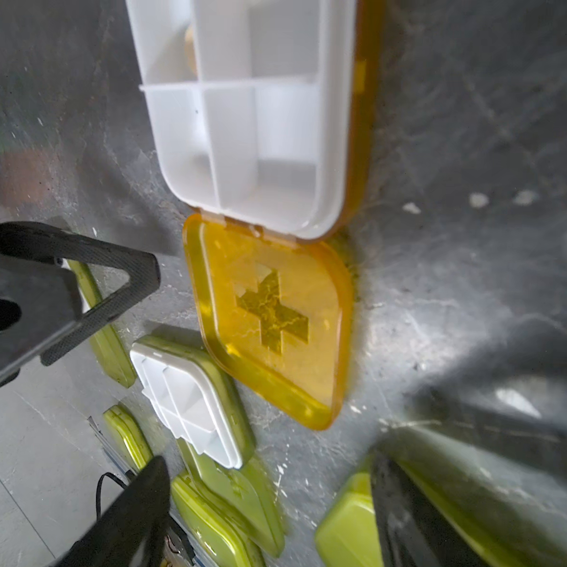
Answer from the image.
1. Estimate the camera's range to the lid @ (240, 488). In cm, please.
21.8 cm
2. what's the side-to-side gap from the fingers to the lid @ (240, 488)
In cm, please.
left by 2.6 cm
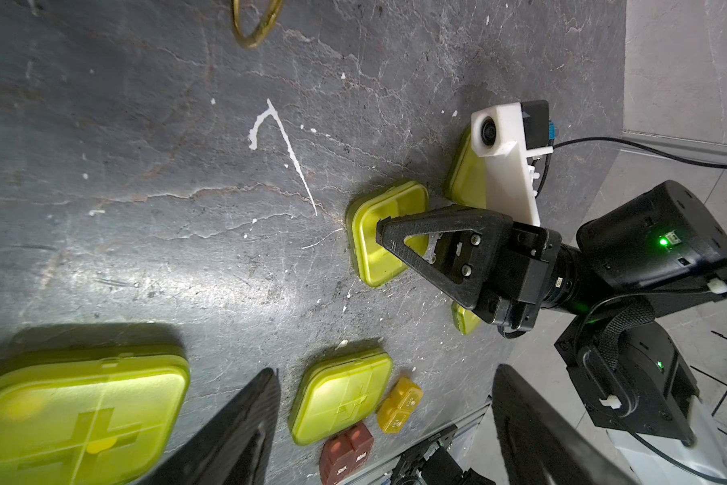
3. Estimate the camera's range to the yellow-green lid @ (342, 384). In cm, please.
23.4 cm
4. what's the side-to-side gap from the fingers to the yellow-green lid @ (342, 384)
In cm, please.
left by 3.7 cm
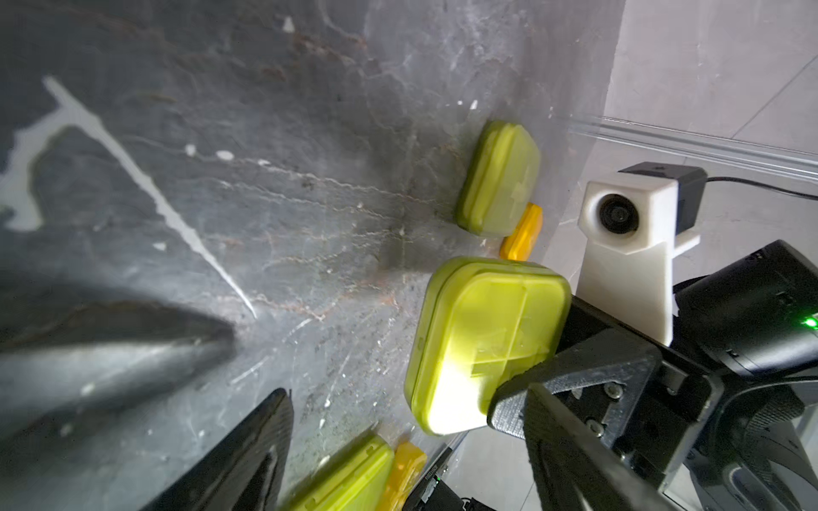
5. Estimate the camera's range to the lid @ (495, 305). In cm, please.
11.3 cm
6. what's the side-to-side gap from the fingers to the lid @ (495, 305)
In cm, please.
right by 3.5 cm
